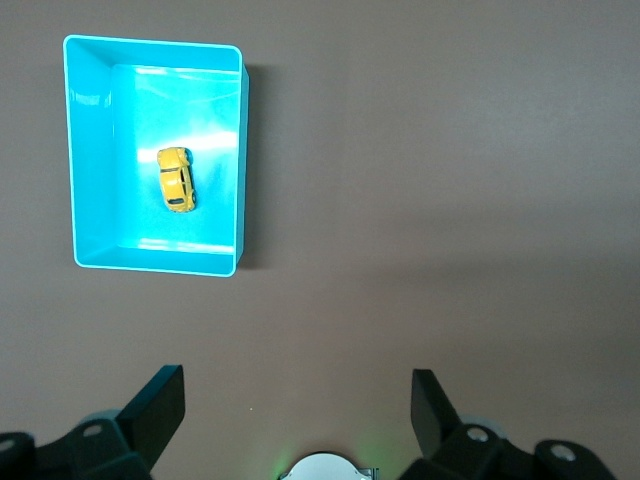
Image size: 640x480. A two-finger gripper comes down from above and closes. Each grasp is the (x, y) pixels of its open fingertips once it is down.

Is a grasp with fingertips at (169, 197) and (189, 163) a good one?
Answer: No

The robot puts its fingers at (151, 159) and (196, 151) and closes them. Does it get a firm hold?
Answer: Yes

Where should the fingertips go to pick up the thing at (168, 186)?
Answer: [[154, 184], [203, 171]]

